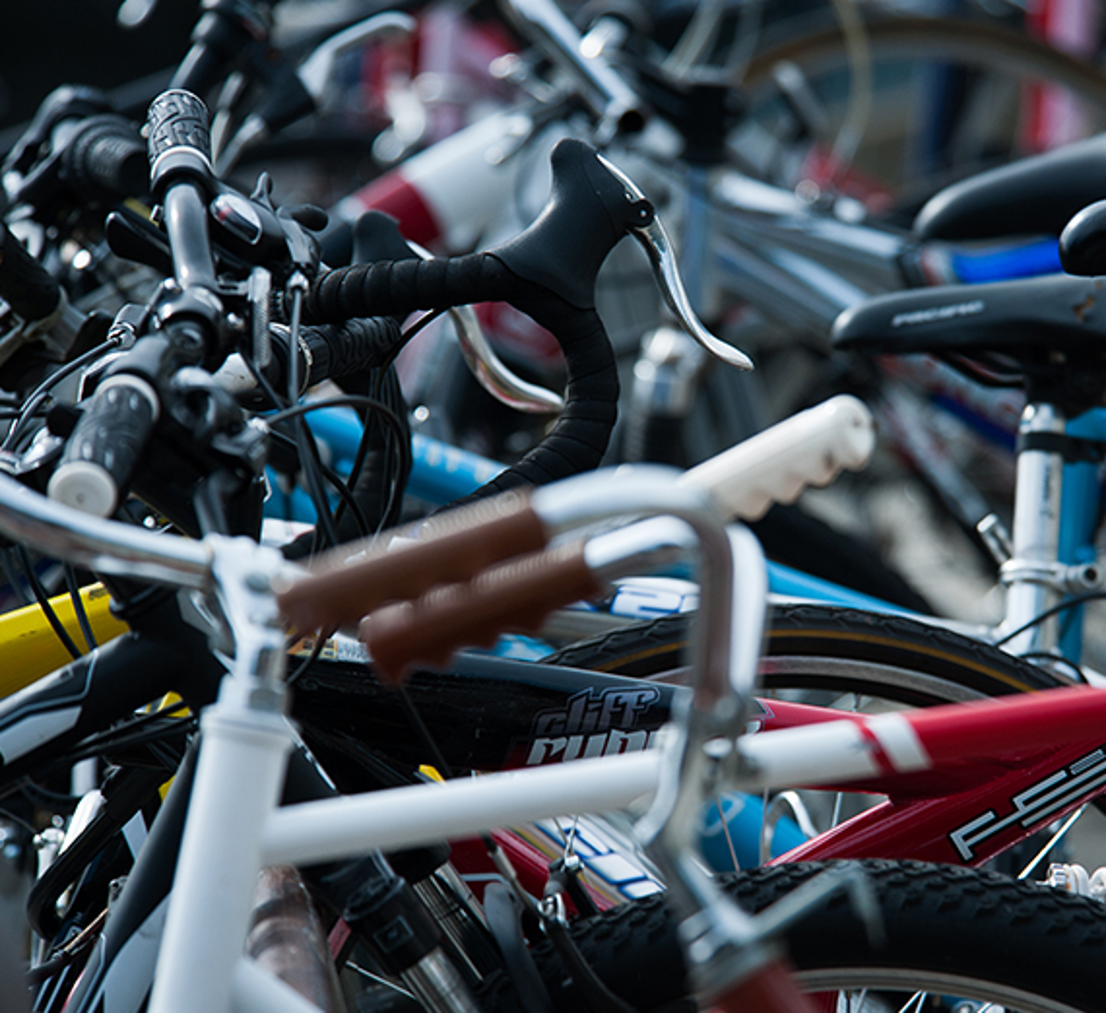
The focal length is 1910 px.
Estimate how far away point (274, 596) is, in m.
0.79
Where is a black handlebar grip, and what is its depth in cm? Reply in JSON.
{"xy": [105, 445], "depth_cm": 82.0}
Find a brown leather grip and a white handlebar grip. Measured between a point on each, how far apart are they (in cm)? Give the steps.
Brown leather grip: pixel (412, 563), depth ≈ 74.9 cm
White handlebar grip: pixel (788, 458), depth ≈ 80.5 cm
Offset across the image ≈ 16.0 cm
Depth offset = 80.5 - 74.9 = 5.6 cm
Straight-line distance = √(offset across the image² + depth offset²) = √(16.0² + 5.6²) = 17.0 cm
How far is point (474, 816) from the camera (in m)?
0.79
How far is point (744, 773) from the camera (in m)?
0.80
